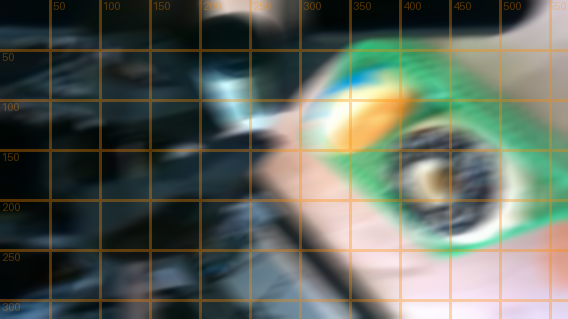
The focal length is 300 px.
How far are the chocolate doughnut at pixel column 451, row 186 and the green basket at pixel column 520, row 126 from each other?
about 2.1 inches

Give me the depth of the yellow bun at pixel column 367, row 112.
about 7.9 inches

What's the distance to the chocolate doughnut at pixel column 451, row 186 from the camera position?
about 7.2 inches

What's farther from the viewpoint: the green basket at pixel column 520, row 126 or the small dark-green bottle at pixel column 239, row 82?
the green basket

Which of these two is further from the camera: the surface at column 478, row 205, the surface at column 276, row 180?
the surface at column 276, row 180

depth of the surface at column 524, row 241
about 10.0 inches

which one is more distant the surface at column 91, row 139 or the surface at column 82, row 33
the surface at column 91, row 139

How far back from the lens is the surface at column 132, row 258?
about 4.8 inches

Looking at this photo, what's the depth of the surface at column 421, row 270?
about 14.2 inches

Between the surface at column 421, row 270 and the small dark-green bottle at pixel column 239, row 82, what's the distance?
about 14.5 inches

